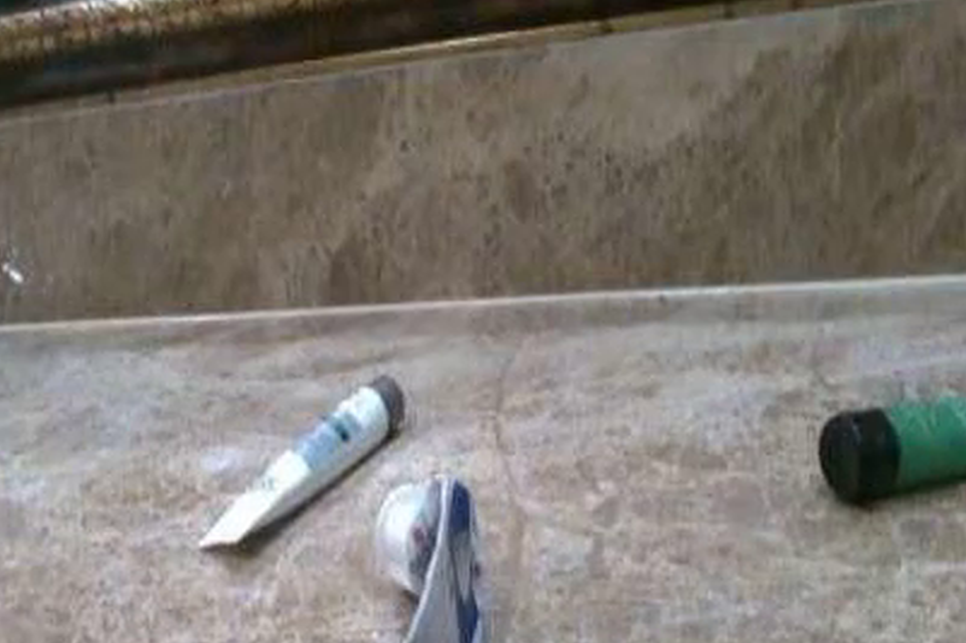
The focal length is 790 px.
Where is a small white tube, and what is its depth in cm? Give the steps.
Location: (304, 463)
Endpoints: (216, 548), (399, 391)
Size in pixels = sqrt((399 - 216)^2 + (548 - 391)^2) = 241 px
True size: about 10.9 cm
Distance from the camera = focal length * true size / size in pixels = 790 * 10.9 / 241 = 35.7 cm
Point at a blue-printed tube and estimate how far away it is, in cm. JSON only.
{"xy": [444, 576], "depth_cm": 22.5}
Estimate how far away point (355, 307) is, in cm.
56.3
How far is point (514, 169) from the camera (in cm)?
51.0
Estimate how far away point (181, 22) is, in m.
0.528
